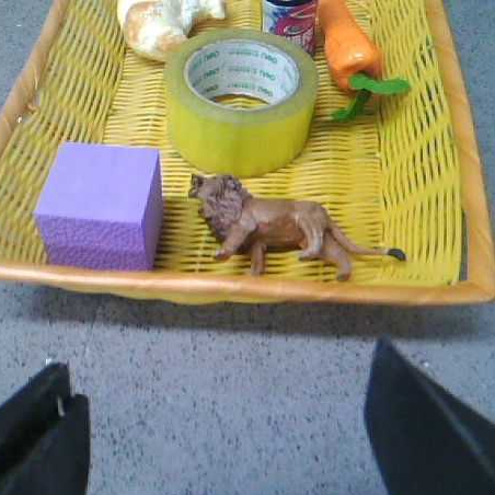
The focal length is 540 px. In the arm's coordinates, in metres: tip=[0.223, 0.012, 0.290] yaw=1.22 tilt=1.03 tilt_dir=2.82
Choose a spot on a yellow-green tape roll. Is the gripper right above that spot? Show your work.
Yellow-green tape roll: at (239, 141)
Spot straight below the gripper: below the image
Offset right in the image ~ 0.008 m
Offset up in the image ~ 0.235 m
Image right, in the arm's axes = (cos(yaw), sin(yaw)) = (cos(1.22), sin(1.22)) = (0.344, 0.939)
Image up, in the arm's axes = (-sin(yaw), cos(yaw)) = (-0.939, 0.344)
Move = offset right * image right + offset up * image up = 0.008 * (0.344, 0.939) + 0.235 * (-0.939, 0.344) = (-0.218, 0.088) m
New position = tip + move = (0.223, 0.012) + (-0.218, 0.088) = (0.005, 0.100) m
Distance to move = sqrt((-0.218)**2 + 0.088**2) = 0.235 m
Lined up (within 0.02 m)? 0.235 >= 0.02, so no
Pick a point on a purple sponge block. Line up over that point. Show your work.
Purple sponge block: at (98, 214)
Spot straight below the gripper: below the image
Offset right in the image ~ -0.071 m
Offset up in the image ~ 0.150 m
Image right, in the arm's axes = (cos(yaw), sin(yaw)) = (cos(1.22), sin(1.22)) = (0.344, 0.939)
Image up, in the arm's axes = (-sin(yaw), cos(yaw)) = (-0.939, 0.344)
Move = offset right * image right + offset up * image up = -0.071 * (0.344, 0.939) + 0.150 * (-0.939, 0.344) = (-0.165, -0.015) m
New position = tip + move = (0.223, 0.012) + (-0.165, -0.015) = (0.058, -0.003) m
Distance to move = sqrt((-0.165)**2 + (-0.015)**2) = 0.166 m
Already lined up (within 0.02 m)? 0.166 >= 0.02, so no
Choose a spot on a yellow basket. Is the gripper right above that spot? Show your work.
Yellow basket: at (396, 175)
Spot straight below the gripper: below the image
Offset right in the image ~ 0.113 m
Offset up in the image ~ 0.218 m
Image right, in the arm's axes = (cos(yaw), sin(yaw)) = (cos(1.22), sin(1.22)) = (0.344, 0.939)
Image up, in the arm's axes = (-sin(yaw), cos(yaw)) = (-0.939, 0.344)
Move = offset right * image right + offset up * image up = 0.113 * (0.344, 0.939) + 0.218 * (-0.939, 0.344) = (-0.166, 0.181) m
New position = tip + move = (0.223, 0.012) + (-0.166, 0.181) = (0.057, 0.193) m
Distance to move = sqrt((-0.166)**2 + 0.181**2) = 0.246 m
Lined up (within 0.02 m)? 0.246 >= 0.02, so no
